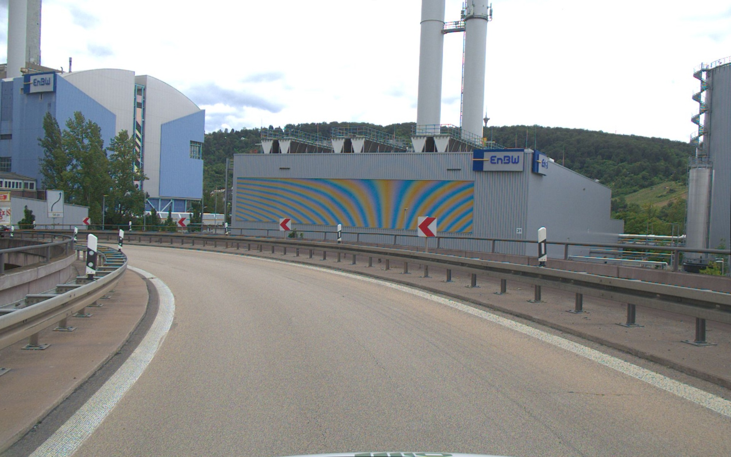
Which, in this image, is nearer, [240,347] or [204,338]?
[240,347]

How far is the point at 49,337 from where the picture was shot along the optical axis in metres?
7.96

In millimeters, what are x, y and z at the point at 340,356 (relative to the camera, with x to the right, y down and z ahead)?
(-359, 1463, 7177)

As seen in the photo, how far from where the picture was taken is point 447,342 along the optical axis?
25.7ft

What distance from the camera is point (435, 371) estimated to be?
6.43 metres

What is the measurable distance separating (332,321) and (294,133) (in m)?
65.1

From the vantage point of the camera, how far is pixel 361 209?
66961mm

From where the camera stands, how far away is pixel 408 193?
64.5 m

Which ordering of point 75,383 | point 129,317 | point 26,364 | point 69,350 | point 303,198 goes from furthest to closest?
point 303,198, point 129,317, point 69,350, point 26,364, point 75,383

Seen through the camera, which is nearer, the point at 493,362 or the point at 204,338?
the point at 493,362

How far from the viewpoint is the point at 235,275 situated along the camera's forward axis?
758 inches

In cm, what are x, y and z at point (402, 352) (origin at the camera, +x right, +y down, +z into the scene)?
(37, 145, 733)

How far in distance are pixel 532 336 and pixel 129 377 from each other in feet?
16.3

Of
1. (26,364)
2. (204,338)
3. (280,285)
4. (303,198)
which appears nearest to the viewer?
(26,364)

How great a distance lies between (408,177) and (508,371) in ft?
192

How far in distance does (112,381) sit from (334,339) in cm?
298

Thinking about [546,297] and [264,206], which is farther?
[264,206]

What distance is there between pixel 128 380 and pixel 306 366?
1.84m

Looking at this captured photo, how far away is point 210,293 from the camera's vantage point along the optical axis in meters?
14.5

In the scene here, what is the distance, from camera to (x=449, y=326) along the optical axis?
914cm

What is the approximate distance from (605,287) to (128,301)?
8981 mm

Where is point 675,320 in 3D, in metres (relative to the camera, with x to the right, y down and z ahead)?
(4.32, 1.29, 8.71)

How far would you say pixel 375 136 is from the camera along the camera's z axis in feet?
230
